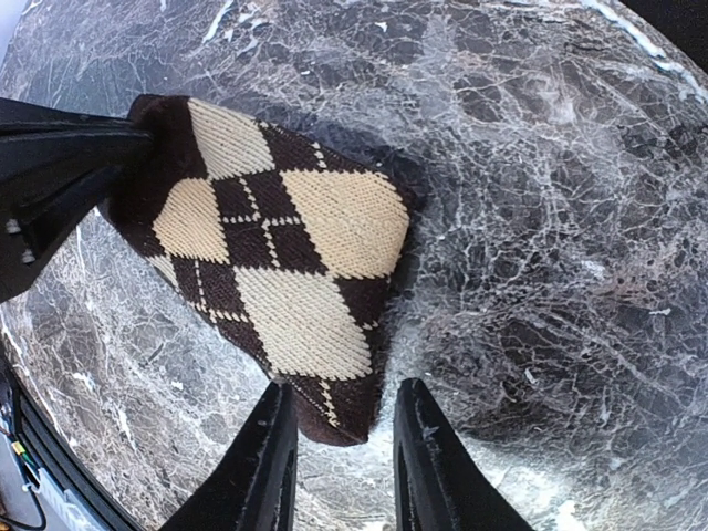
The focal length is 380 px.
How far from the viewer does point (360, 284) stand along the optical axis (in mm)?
113

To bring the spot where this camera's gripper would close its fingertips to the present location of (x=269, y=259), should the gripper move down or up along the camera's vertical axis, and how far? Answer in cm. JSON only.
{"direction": "up", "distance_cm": 3.2}

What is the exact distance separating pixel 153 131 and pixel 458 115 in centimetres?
11.7

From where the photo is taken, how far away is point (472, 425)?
11.7cm

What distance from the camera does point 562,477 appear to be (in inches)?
4.13

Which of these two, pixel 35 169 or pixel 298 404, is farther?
pixel 298 404

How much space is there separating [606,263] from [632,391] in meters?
0.045

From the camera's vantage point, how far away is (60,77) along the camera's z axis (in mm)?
217

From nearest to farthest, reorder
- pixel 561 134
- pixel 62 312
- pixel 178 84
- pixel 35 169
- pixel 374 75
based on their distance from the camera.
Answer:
pixel 35 169 → pixel 561 134 → pixel 374 75 → pixel 178 84 → pixel 62 312

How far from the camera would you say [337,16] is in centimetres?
13.1

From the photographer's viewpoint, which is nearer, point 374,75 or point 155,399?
point 374,75

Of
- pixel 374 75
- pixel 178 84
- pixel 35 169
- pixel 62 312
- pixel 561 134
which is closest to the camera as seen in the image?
pixel 35 169

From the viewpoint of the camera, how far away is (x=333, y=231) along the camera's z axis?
114mm

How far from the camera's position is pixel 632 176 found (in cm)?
9.5

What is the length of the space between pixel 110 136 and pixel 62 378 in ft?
0.684

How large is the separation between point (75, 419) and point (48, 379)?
0.047 meters

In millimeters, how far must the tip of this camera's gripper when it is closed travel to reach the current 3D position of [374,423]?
58

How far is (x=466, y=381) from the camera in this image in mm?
118

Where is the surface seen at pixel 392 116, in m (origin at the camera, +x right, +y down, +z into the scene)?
(0.017, -0.052, 0.125)

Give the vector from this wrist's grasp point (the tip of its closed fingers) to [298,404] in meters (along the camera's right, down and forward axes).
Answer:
(-0.016, 0.017, 0.041)

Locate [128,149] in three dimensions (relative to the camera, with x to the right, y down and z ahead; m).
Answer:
(-0.079, -0.043, 0.121)

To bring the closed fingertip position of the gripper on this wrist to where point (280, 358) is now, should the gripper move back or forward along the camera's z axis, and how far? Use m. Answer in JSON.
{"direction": "forward", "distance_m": 0.040}

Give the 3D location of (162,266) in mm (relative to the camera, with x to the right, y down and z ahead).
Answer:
(-74, 0, 144)

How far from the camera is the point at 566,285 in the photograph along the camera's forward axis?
0.346 feet

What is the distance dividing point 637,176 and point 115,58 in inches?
10.90

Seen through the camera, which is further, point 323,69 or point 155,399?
point 155,399

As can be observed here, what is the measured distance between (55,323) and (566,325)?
0.299 m
